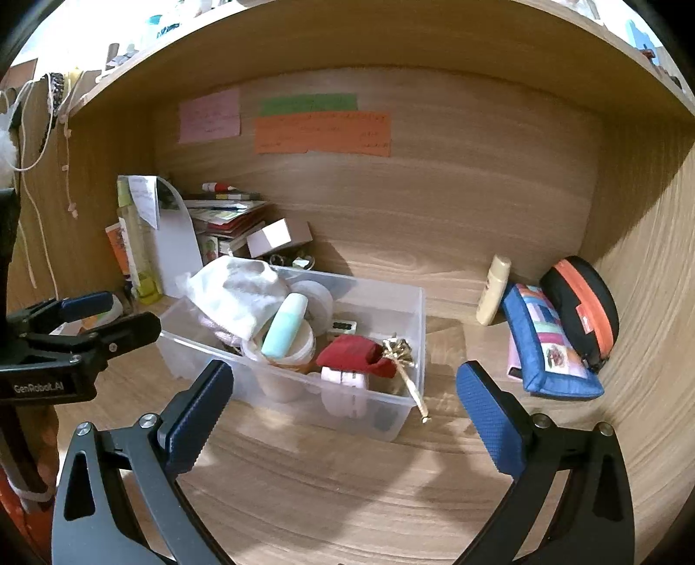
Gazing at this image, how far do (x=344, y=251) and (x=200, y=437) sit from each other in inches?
14.46

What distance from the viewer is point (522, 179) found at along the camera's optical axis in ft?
0.98

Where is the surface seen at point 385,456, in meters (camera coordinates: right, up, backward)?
(0.036, -0.145, -0.199)

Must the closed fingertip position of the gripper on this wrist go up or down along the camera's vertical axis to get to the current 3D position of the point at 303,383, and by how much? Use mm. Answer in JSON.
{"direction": "down", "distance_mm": 33}

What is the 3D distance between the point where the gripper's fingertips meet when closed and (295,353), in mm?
101

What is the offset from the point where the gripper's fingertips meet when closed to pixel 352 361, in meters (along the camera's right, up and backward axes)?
(0.006, -0.020, -0.074)

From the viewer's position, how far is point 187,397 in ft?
0.24

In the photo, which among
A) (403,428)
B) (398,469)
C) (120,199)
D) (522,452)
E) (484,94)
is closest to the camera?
(522,452)

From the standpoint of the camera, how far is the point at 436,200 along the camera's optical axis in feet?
1.15

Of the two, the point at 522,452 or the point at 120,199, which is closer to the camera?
the point at 522,452

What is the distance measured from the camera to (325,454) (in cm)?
20.1

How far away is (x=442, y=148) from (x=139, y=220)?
46.0 centimetres

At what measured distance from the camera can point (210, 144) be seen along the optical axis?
1.238 ft

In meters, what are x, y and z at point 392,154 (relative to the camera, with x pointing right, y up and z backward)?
(0.066, 0.186, -0.333)

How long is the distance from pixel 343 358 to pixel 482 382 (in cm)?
13.3

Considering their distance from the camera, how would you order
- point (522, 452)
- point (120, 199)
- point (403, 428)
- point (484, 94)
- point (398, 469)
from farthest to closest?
1. point (120, 199)
2. point (484, 94)
3. point (403, 428)
4. point (398, 469)
5. point (522, 452)

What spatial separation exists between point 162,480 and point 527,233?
0.45m

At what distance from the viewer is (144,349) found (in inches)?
11.20

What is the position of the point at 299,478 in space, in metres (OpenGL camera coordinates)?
(-0.036, -0.156, -0.179)

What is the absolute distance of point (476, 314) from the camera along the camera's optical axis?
0.37 m

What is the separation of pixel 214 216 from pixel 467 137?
14.10 inches

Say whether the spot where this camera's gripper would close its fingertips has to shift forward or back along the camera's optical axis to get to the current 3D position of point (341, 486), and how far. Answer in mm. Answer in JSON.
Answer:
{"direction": "forward", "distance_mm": 45}

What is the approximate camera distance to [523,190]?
305 mm

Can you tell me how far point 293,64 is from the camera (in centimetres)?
27.2

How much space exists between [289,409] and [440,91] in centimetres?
42.1

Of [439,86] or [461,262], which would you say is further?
[461,262]
